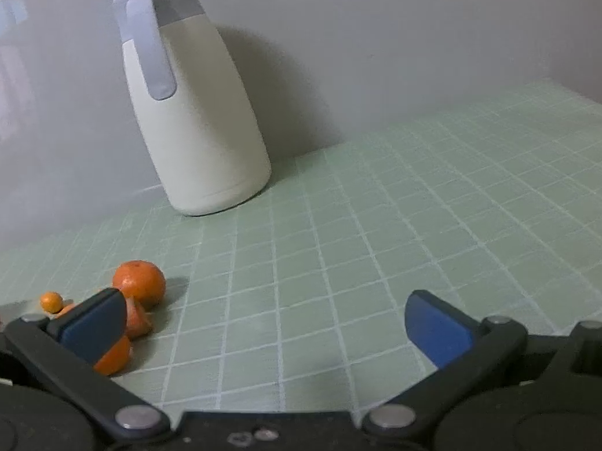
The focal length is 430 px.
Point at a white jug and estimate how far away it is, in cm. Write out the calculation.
Pixel: (195, 115)
Edge pixels: (135, 110), (237, 72)
Apparent size = sqrt((237 - 135)^2 + (110 - 72)^2) = 109 px
Actual size: about 11.9 cm
Depth = focal length * actual size / apparent size = 430 * 11.9 / 109 = 46.9 cm
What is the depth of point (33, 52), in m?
0.539
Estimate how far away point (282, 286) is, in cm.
31.1
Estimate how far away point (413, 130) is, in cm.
52.8
